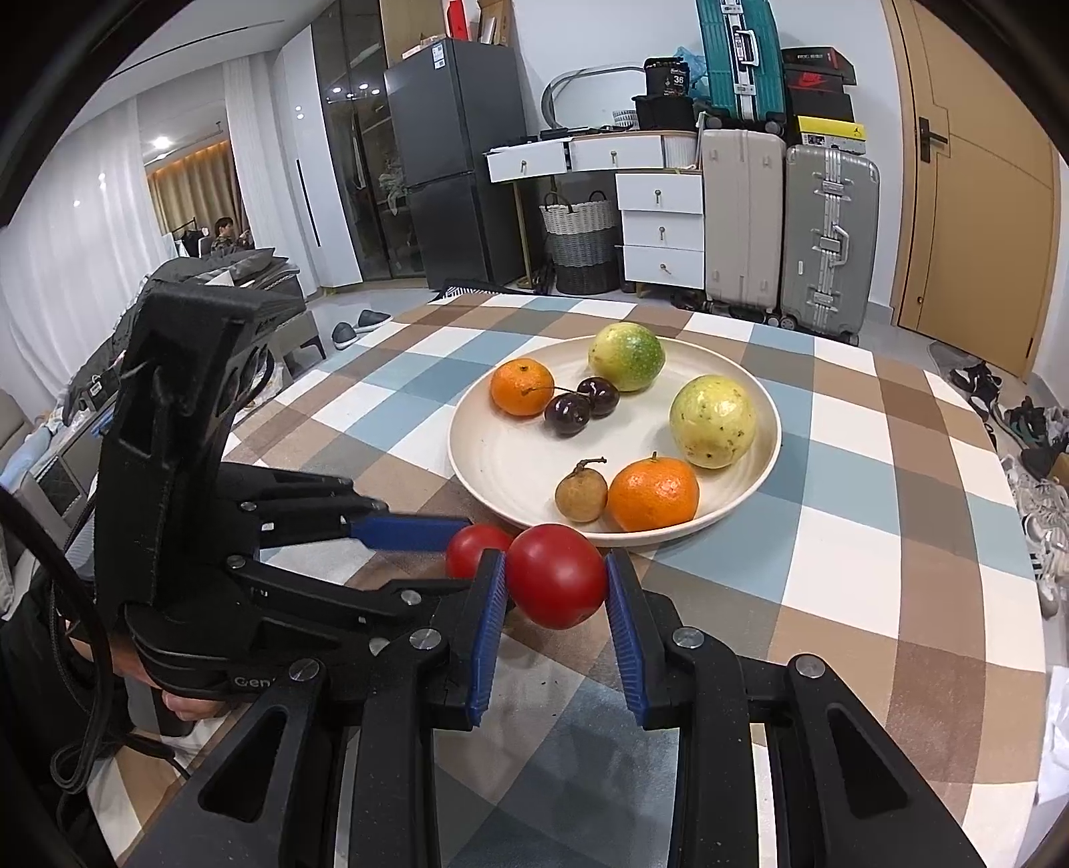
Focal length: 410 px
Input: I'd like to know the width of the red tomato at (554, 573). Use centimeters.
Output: 3.1
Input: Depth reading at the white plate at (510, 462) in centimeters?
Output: 24.7
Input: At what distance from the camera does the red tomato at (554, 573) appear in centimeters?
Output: 10.8
